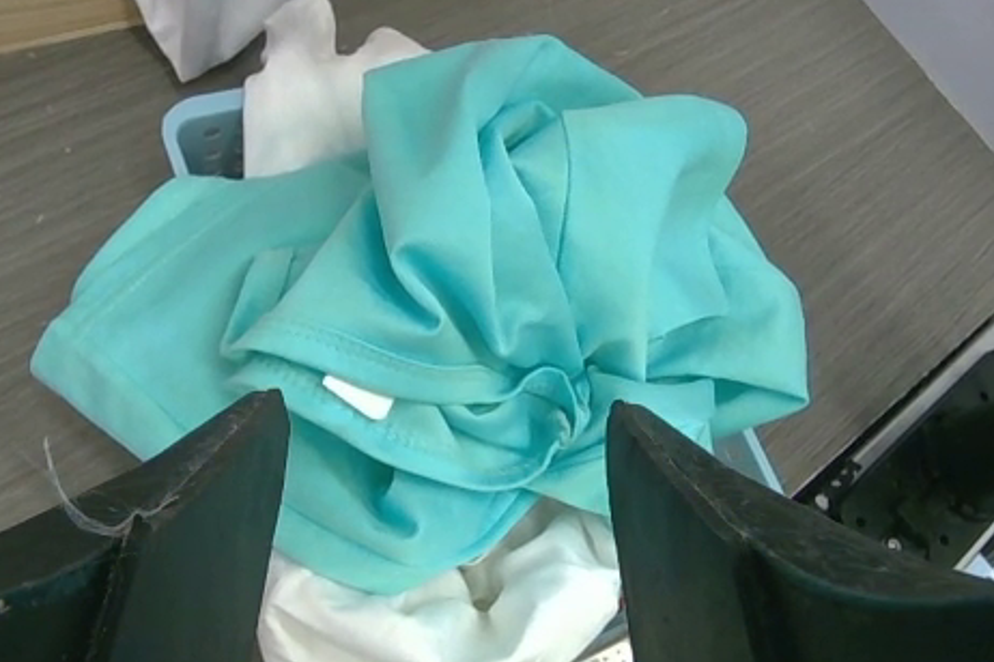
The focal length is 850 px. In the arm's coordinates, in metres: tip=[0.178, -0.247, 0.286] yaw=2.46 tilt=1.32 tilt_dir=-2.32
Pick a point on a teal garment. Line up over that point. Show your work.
Teal garment: at (534, 256)
Going straight down, the gripper lands at: (324, 555)
Gap right in the picture ≈ 0.056 m
Gap up in the picture ≈ 0.092 m
Picture right, in the arm's axes = (cos(yaw), sin(yaw)) = (cos(2.46), sin(2.46)) = (-0.777, 0.630)
Picture up, in the arm's axes = (-sin(yaw), cos(yaw)) = (-0.630, -0.777)
Move = gap right × picture right + gap up × picture up = 0.056 × (-0.777, 0.630) + 0.092 × (-0.630, -0.777) = (-0.101, -0.036) m
New position = tip + move = (0.178, -0.247) + (-0.101, -0.036) = (0.077, -0.283) m
Length of the move = √((-0.101)² + (-0.036)²) = 0.107 m
Lined up before moving (within 0.02 m)? 0.107 ≥ 0.02, so no
